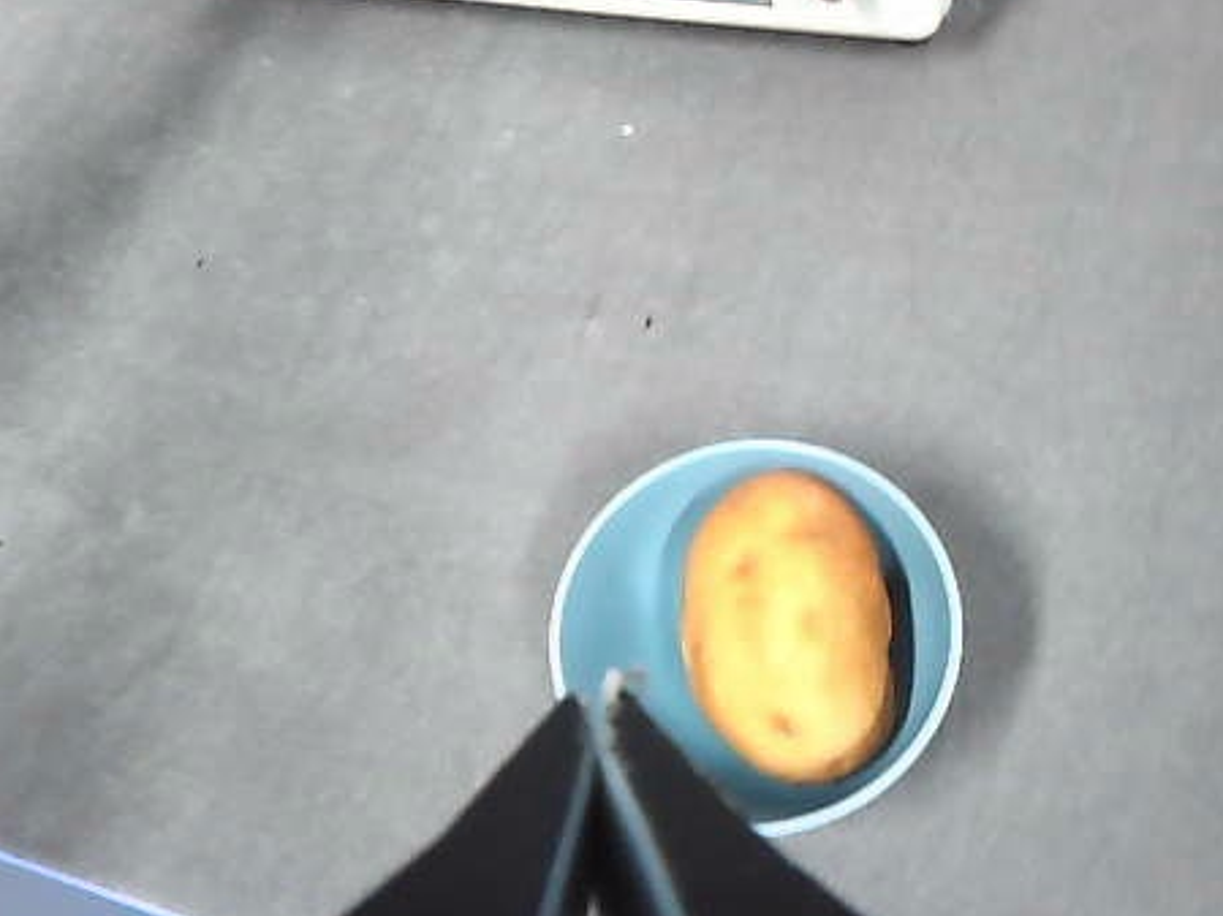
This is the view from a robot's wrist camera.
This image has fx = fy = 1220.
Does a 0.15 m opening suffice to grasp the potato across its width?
Yep
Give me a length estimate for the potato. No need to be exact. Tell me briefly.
Physically, the potato is about 0.09 m in length.
